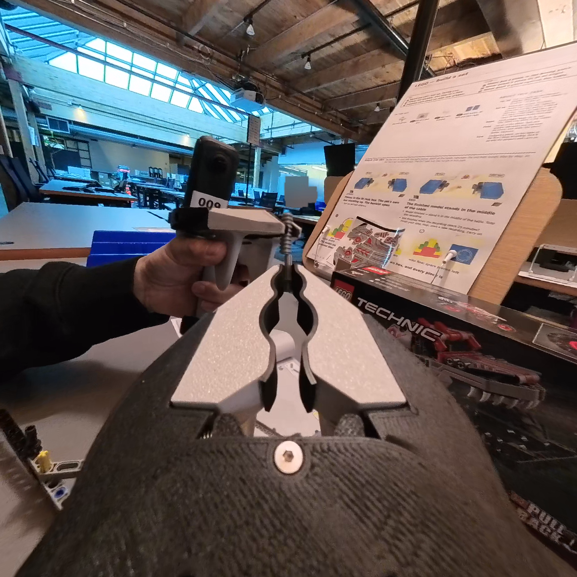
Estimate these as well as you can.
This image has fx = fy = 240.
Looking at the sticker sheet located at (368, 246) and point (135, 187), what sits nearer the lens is the sticker sheet located at (368, 246).
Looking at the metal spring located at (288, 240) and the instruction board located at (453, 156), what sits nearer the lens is the metal spring.
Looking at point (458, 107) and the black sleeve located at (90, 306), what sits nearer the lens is the black sleeve located at (90, 306).
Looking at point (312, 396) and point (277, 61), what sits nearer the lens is point (312, 396).
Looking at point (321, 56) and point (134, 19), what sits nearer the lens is point (134, 19).
